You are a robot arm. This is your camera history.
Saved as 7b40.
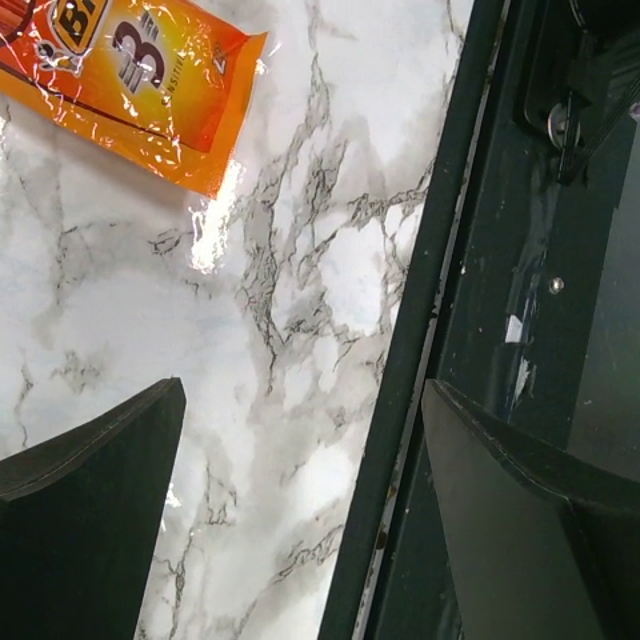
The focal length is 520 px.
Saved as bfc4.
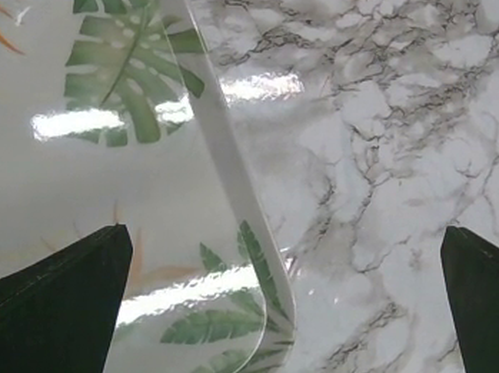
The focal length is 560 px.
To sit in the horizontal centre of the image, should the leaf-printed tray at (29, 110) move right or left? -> right
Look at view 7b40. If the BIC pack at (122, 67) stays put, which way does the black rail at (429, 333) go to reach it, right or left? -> left
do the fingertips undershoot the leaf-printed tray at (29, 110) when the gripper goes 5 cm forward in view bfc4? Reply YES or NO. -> YES
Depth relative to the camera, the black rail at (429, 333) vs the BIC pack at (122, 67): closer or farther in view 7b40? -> farther
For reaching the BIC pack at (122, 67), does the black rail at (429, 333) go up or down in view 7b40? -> up
